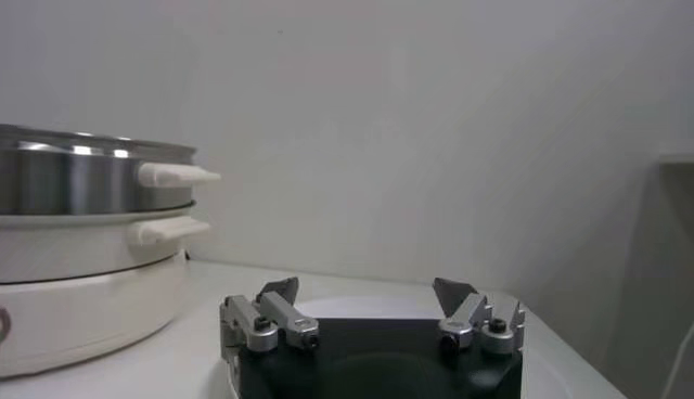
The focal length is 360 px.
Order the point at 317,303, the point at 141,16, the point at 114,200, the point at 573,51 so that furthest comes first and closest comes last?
the point at 141,16, the point at 573,51, the point at 317,303, the point at 114,200

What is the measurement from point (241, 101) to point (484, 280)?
0.593m

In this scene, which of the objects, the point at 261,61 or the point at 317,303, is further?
the point at 261,61

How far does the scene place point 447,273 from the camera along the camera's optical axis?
0.695 meters

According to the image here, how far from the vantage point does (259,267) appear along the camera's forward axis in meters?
0.723

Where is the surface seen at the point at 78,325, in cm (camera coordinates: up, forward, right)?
(-11.7, 33.0, -25.6)

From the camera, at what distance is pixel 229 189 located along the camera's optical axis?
0.719m

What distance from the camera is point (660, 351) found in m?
0.676

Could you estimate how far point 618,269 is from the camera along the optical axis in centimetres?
66.9

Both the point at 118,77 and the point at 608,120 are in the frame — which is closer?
the point at 608,120

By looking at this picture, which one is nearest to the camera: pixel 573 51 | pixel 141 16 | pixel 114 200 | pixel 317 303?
pixel 114 200

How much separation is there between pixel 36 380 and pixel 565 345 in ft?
1.966

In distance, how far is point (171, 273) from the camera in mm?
428

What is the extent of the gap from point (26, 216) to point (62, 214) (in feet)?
0.076

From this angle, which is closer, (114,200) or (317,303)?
(114,200)

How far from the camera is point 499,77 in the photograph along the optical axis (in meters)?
0.653

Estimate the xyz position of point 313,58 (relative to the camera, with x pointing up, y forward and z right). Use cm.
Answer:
(27.5, 68.1, -7.1)

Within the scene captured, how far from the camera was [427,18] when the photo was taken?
0.654 meters

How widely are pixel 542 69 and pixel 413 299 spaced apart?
0.477 metres

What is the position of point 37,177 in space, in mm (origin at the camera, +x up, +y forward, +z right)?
(20, 301, -268)

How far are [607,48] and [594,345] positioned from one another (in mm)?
559

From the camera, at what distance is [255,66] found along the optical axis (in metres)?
0.693

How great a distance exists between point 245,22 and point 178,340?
58.1cm
